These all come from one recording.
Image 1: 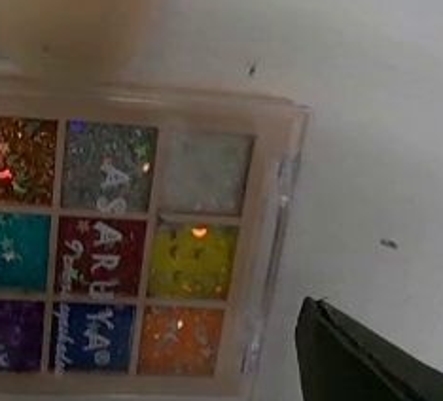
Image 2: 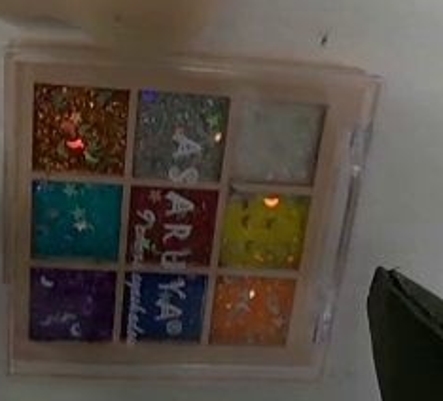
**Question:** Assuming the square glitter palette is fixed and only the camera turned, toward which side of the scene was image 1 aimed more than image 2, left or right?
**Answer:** Right

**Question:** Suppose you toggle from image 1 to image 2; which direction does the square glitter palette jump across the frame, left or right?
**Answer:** Right

